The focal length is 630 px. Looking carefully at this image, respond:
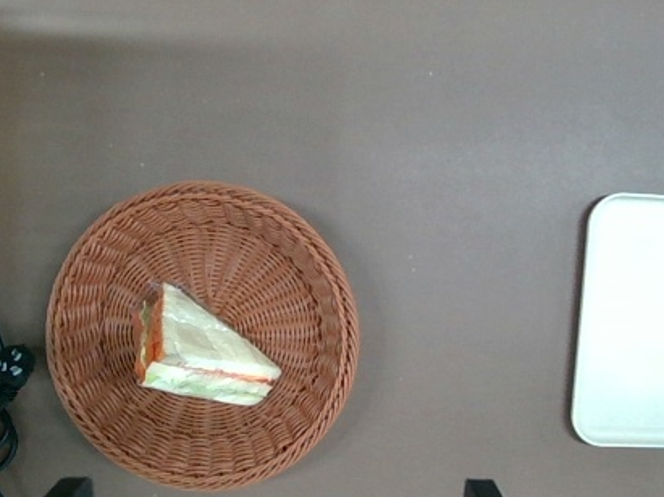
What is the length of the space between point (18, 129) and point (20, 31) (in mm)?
95

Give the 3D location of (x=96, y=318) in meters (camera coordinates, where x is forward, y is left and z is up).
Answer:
(0.615, 0.233, -0.070)

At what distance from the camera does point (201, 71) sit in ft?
2.065

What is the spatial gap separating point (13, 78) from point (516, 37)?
499mm

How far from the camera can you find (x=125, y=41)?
0.626 meters

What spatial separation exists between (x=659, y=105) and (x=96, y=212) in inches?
22.87

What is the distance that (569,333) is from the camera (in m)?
0.650

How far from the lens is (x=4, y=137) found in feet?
2.050

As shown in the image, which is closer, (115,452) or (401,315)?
(115,452)

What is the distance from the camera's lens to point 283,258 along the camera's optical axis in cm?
61.9

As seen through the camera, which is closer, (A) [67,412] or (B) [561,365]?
(A) [67,412]

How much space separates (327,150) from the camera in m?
0.636

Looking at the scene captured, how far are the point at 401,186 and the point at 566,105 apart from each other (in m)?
0.186

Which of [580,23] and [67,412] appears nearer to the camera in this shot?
[67,412]

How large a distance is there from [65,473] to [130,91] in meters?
0.398

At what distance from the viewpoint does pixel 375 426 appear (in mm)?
647

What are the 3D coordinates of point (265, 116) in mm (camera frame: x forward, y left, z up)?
(633, 66, 130)

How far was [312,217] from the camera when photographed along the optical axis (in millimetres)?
637

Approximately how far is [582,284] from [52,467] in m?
0.583

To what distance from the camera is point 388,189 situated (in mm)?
639

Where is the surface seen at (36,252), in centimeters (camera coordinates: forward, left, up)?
(62.9, 29.8, -0.4)
